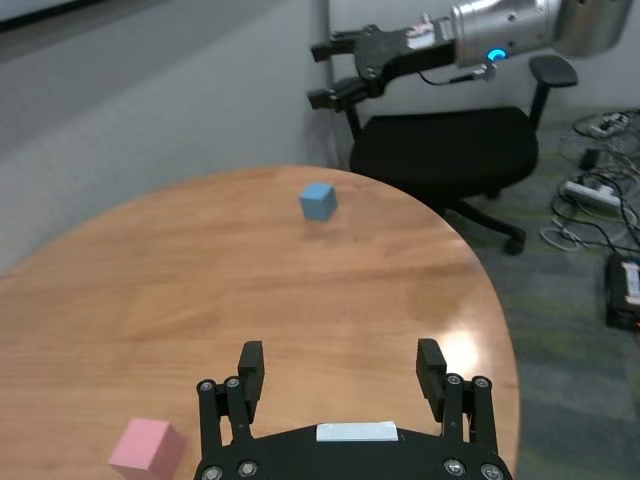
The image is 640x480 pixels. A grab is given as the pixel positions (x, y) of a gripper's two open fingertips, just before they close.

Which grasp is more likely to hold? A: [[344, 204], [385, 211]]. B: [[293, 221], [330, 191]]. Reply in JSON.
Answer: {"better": "B", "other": "misses"}

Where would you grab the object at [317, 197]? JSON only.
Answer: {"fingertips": [[298, 227], [337, 190]]}

